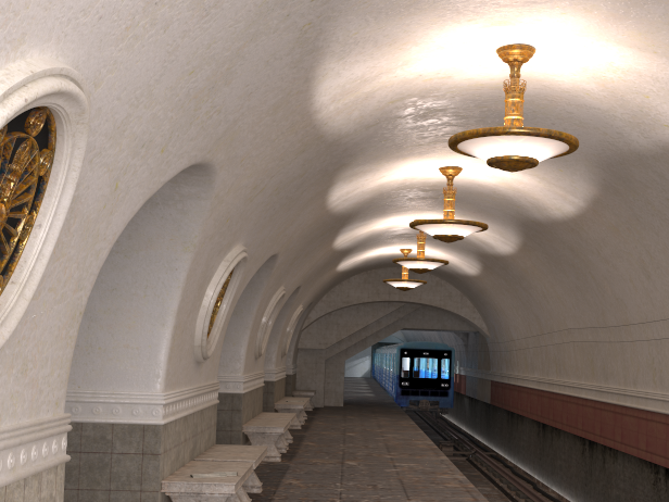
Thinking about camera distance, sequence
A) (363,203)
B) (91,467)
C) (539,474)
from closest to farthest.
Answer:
1. (91,467)
2. (363,203)
3. (539,474)

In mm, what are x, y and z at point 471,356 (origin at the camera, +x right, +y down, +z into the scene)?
(4557, 3511, 31606)

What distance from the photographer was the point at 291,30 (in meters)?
5.65

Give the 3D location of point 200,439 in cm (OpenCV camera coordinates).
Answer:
(-139, 195, 999)

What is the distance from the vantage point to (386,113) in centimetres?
893

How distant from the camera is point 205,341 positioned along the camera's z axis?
30.3 ft

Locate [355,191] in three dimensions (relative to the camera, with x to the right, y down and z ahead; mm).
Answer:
(281, -766, 12607)

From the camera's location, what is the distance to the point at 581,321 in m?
15.8

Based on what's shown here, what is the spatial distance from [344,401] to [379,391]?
366 inches

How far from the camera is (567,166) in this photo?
10762mm

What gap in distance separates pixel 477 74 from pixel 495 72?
6.3 inches

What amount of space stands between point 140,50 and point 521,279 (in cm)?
1496

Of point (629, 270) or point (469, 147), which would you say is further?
point (629, 270)

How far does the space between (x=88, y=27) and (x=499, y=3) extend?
355 centimetres

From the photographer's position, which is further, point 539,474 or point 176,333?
point 539,474

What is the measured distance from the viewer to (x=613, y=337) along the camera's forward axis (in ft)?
46.6

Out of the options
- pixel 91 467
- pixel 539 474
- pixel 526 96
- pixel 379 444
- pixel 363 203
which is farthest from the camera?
pixel 539 474

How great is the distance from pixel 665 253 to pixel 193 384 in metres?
5.41

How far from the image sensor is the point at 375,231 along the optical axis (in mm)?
17964

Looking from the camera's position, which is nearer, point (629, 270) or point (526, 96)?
point (526, 96)

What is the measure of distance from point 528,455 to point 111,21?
19.3m

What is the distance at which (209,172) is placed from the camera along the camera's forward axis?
6876 millimetres

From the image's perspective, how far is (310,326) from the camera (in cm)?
2739
